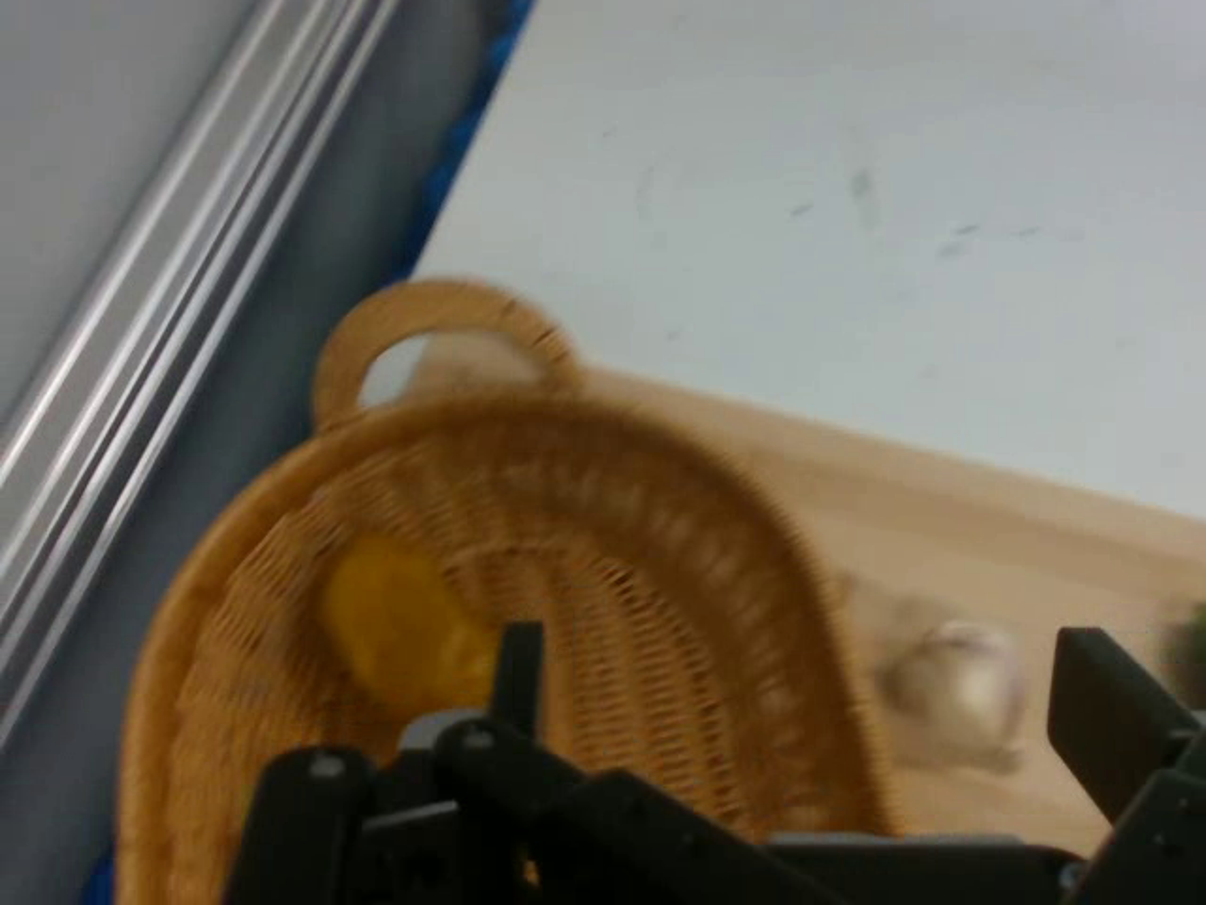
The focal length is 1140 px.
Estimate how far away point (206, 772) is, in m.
0.41
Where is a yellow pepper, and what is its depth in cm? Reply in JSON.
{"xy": [396, 625], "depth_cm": 42.3}
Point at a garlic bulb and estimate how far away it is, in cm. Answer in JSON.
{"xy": [952, 687], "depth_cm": 44.0}
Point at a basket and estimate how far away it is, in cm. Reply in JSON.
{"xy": [660, 545], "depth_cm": 46.2}
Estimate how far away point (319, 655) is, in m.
0.44
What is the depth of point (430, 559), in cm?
44.5
